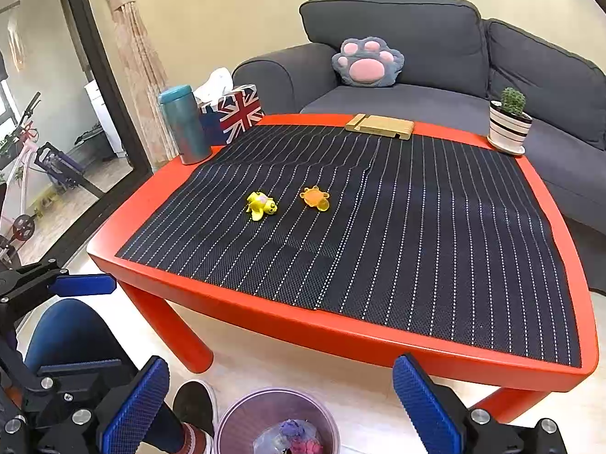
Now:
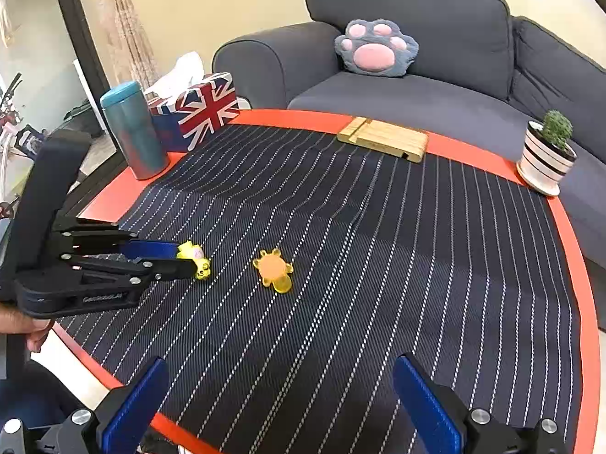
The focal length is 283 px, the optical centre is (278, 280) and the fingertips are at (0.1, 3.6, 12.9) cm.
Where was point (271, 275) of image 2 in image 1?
[315, 200]
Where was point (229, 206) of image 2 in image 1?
[273, 170]
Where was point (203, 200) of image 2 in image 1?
[251, 168]
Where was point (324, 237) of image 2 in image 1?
[347, 179]
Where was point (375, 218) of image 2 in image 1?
[380, 171]
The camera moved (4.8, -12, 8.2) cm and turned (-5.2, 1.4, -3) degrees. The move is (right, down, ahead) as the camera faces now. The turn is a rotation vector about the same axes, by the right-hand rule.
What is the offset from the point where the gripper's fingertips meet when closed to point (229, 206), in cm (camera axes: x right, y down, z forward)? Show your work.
In image 1: (273, 170)
Lens distortion: too large to triangulate
Depth ≈ 30.4 cm
Right of the camera ≈ -5.4 cm
Down from the camera ≈ -8.2 cm
Offset = (right, down, depth) - fingertips = (-5.4, -8.2, 30.4) - (0.1, 3.6, 12.9) = (-5.5, -11.8, 17.5) cm
Between the fingers? no
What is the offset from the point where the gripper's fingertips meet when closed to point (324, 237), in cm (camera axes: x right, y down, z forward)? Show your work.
In image 1: (347, 179)
Lens distortion: too large to triangulate
Depth ≈ 26.2 cm
Right of the camera ≈ 4.4 cm
Down from the camera ≈ -4.1 cm
Offset = (right, down, depth) - fingertips = (4.4, -4.1, 26.2) - (0.1, 3.6, 12.9) = (4.3, -7.7, 13.3) cm
Between the fingers? no
